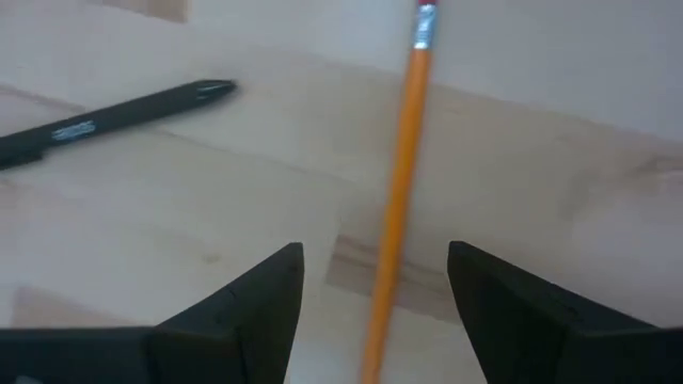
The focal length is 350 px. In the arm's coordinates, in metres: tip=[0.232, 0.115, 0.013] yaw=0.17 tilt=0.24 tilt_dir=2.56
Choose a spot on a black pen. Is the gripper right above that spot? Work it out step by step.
Black pen: at (25, 145)
Spot straight below the gripper: (381, 230)
Gap right in the image: about -0.159 m
Gap up in the image: about 0.031 m
Image right, in the arm's axes = (cos(yaw), sin(yaw)) = (cos(0.17), sin(0.17)) = (0.986, 0.169)
Image up, in the arm's axes = (-sin(yaw), cos(yaw)) = (-0.169, 0.986)
Move = gap right * image right + gap up * image up = -0.159 * (0.986, 0.169) + 0.031 * (-0.169, 0.986) = (-0.162, 0.004) m
New position = tip + move = (0.232, 0.115) + (-0.162, 0.004) = (0.070, 0.119) m
Length of the move = sqrt((-0.162)^2 + 0.004^2) = 0.162 m
Lined up (within 0.02 m)? 0.162 >= 0.02, so no
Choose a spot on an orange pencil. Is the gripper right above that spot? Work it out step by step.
Orange pencil: at (421, 54)
Spot straight below the gripper: (381, 230)
Gap right in the image: about 0.012 m
Gap up in the image: about 0.063 m
Image right, in the arm's axes = (cos(yaw), sin(yaw)) = (cos(0.17), sin(0.17)) = (0.986, 0.169)
Image up, in the arm's axes = (-sin(yaw), cos(yaw)) = (-0.169, 0.986)
Move = gap right * image right + gap up * image up = 0.012 * (0.986, 0.169) + 0.063 * (-0.169, 0.986) = (0.001, 0.064) m
New position = tip + move = (0.232, 0.115) + (0.001, 0.064) = (0.233, 0.179) m
Length of the move = sqrt(0.001^2 + 0.064^2) = 0.064 m
Lined up (within 0.02 m)? 0.064 >= 0.02, so no
